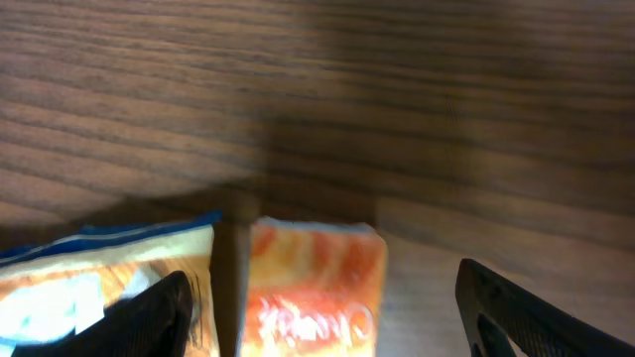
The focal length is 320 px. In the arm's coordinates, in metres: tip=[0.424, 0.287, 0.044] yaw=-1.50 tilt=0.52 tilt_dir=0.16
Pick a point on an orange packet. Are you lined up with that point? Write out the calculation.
Orange packet: pixel (316, 261)
Spot straight below the gripper: (317, 279)
Gap right in the image ≈ 0.000 m
Gap up in the image ≈ 0.006 m
Image right, in the arm's axes = (cos(yaw), sin(yaw)) = (cos(-1.50), sin(-1.50)) = (0.071, -0.997)
Image up, in the arm's axes = (-sin(yaw), cos(yaw)) = (0.997, 0.071)
Move = gap right * image right + gap up * image up = 0.000 * (0.071, -0.997) + 0.006 * (0.997, 0.071) = (0.006, 0.000) m
Target = tip + move = (0.424, 0.287) + (0.006, 0.000) = (0.430, 0.287) m
Distance to move = sqrt(0.006^2 + 0.000^2) = 0.006 m
Lined up (within 0.02 m)? 0.006 < 0.02, so yes
